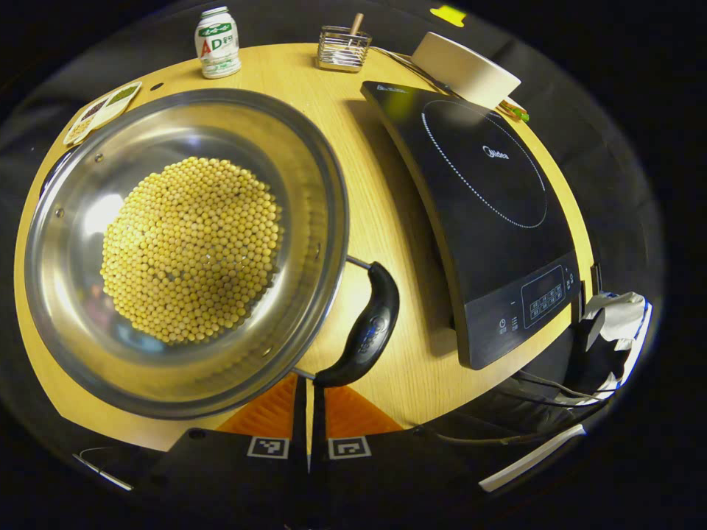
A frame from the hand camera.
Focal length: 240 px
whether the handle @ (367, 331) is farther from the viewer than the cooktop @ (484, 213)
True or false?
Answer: false
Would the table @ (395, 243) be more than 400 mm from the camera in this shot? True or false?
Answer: false
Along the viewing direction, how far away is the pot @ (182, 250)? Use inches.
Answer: around 6.2 in
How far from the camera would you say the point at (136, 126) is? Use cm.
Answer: around 11.1 cm
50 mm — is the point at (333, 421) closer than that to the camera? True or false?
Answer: false
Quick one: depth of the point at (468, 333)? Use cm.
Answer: around 16.4 cm
